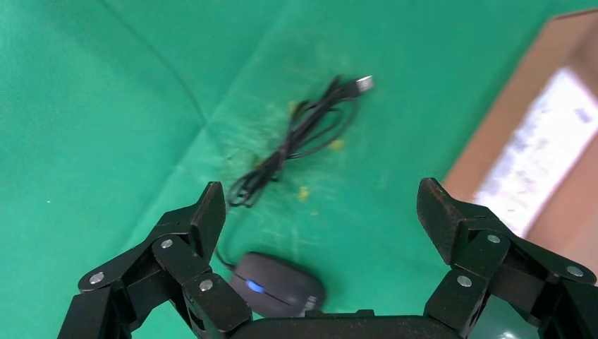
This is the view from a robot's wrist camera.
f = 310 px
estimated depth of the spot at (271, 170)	29.8 centimeters
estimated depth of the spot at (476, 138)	35.0 centimeters
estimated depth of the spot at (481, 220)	11.1 centimeters
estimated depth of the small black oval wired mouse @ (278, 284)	32.0 centimeters
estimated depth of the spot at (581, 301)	7.7 centimeters
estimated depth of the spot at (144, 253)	9.8 centimeters
